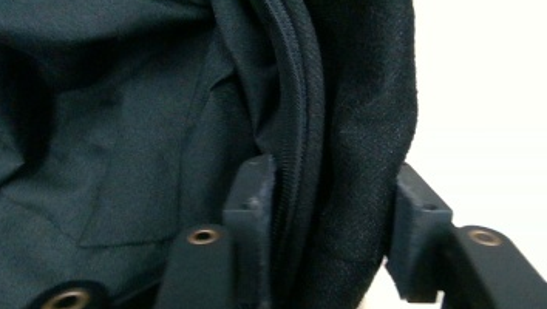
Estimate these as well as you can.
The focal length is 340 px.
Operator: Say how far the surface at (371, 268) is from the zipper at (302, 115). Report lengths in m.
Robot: 0.042
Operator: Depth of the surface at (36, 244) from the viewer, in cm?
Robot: 13.0
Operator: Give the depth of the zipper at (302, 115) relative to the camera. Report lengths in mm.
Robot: 84
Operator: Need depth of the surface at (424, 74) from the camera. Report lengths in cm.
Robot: 14.4
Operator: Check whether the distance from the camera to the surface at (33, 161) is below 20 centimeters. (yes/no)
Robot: yes
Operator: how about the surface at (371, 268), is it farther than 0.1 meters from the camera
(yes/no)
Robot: no
